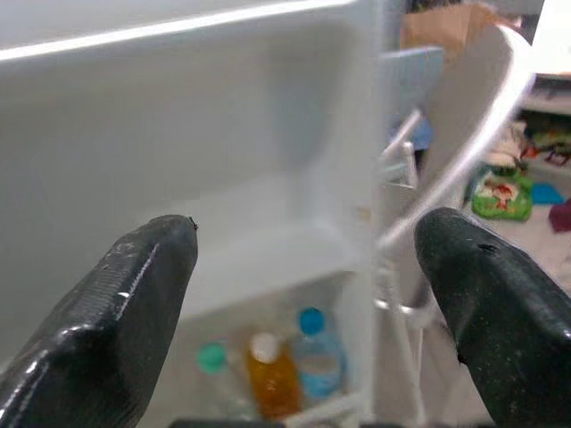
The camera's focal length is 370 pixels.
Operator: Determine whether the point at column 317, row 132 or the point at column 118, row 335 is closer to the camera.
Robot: The point at column 118, row 335, it seems.
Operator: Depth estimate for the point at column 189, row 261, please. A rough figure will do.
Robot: Roughly 4 in from the viewpoint.
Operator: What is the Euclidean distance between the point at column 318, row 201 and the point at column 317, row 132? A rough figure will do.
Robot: Close to 3 in.
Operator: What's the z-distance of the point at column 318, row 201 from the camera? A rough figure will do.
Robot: Around 14 in.
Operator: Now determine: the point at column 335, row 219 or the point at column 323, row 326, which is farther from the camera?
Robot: The point at column 323, row 326 lies farther out.
